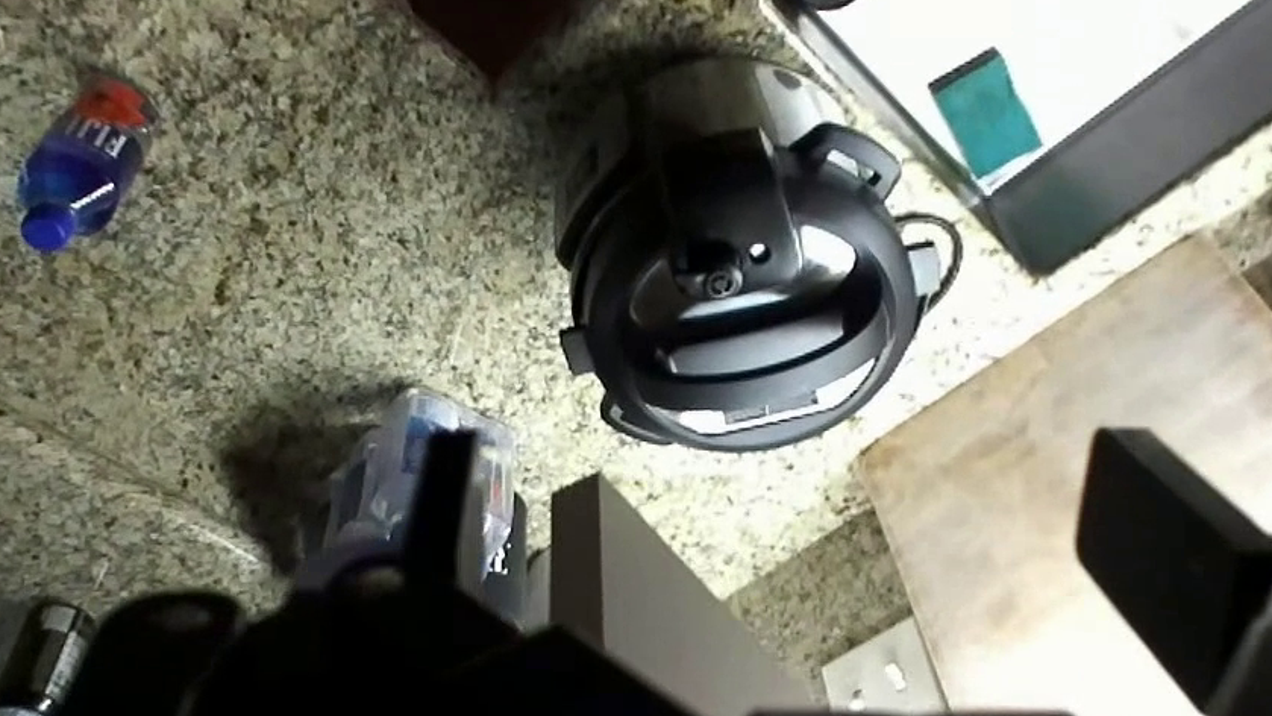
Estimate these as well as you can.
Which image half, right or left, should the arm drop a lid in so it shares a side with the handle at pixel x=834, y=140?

Right.

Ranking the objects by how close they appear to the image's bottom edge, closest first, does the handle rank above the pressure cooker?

No.

